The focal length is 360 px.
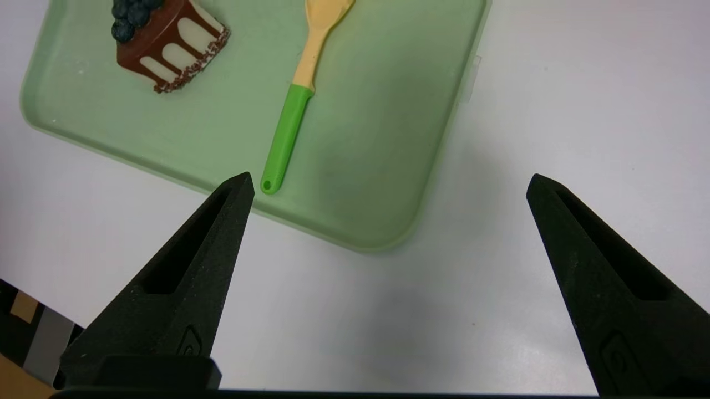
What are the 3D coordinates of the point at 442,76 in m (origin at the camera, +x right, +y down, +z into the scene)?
(0.054, -0.081, 0.230)

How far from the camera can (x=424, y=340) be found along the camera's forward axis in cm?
21.8

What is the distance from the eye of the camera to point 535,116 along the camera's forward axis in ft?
0.70

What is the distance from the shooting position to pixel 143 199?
0.950 ft

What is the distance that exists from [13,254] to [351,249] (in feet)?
1.07

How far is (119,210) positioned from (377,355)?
238 mm

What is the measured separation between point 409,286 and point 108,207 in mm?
256

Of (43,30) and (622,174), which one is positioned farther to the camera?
(43,30)

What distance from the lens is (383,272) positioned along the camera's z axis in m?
0.23

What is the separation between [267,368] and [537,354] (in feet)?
0.56

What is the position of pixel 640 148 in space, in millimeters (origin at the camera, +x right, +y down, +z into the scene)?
(156, -29, 197)

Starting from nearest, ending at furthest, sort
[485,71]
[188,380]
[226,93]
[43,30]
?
[188,380] → [485,71] → [226,93] → [43,30]

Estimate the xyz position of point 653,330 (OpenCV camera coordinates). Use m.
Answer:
(0.054, 0.023, 0.065)

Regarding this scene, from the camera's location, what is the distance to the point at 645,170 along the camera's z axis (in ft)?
0.64

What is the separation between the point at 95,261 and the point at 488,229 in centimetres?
31.1

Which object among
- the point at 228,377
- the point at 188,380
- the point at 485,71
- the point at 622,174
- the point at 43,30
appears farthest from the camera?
the point at 43,30

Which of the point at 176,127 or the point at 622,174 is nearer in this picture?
the point at 622,174

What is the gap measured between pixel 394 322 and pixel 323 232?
0.243 feet

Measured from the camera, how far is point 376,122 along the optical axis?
240 mm

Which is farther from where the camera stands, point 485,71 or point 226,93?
point 226,93

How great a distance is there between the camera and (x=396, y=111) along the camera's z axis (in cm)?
23.7

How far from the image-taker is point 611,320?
76mm

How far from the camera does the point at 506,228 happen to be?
0.21 m
